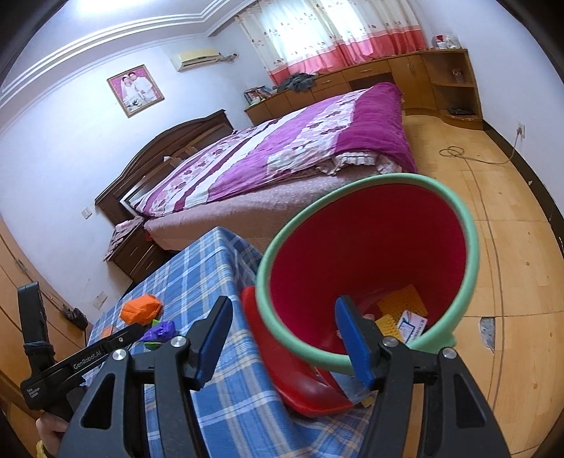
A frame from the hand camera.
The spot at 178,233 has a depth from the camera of 1.31 metres.
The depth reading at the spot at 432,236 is 0.24 metres.
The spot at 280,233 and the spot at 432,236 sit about 0.21 metres from each other.
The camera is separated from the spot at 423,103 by 1.72 metres.
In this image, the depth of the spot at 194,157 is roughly 2.11 metres.
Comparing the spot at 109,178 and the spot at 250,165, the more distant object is the spot at 109,178.
